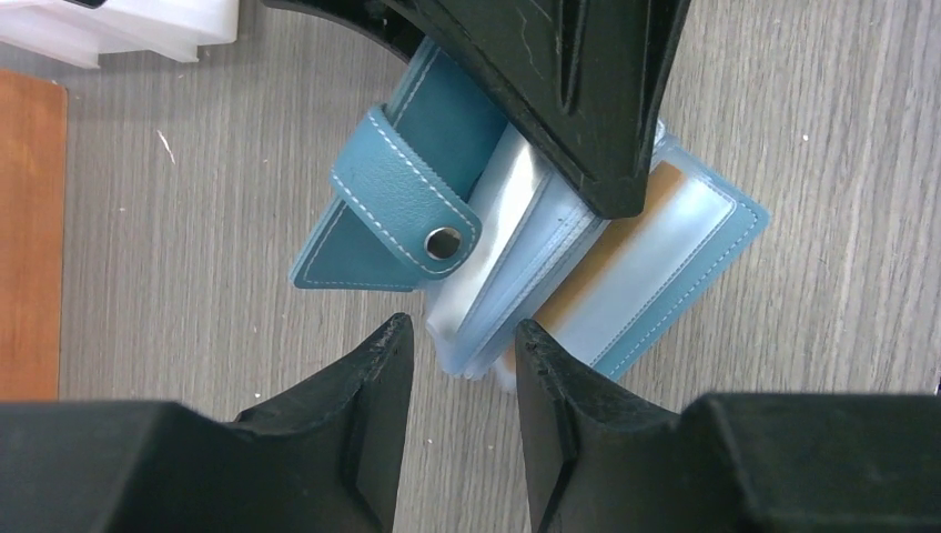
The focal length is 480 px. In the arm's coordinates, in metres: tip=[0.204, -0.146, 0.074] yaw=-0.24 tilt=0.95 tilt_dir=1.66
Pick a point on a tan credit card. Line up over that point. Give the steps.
Tan credit card: pixel (627, 250)
Where the gripper would land: (462, 326)
Error right in the image ≈ 0.049 m
Error up in the image ≈ 0.023 m
Image right, in the arm's axes = (cos(yaw), sin(yaw)) = (cos(-0.24), sin(-0.24)) = (0.971, -0.238)
Image up, in the arm's axes = (-sin(yaw), cos(yaw)) = (0.238, 0.971)
Move = error right × image right + error up × image up = 0.049 × (0.971, -0.238) + 0.023 × (0.238, 0.971) = (0.053, 0.011) m
New position = tip + move = (0.204, -0.146) + (0.053, 0.011) = (0.257, -0.135) m
Distance to move = √(0.053² + 0.011²) = 0.054 m
Lined up to begin with (within 0.02 m)? 0.054 ≥ 0.02, so no
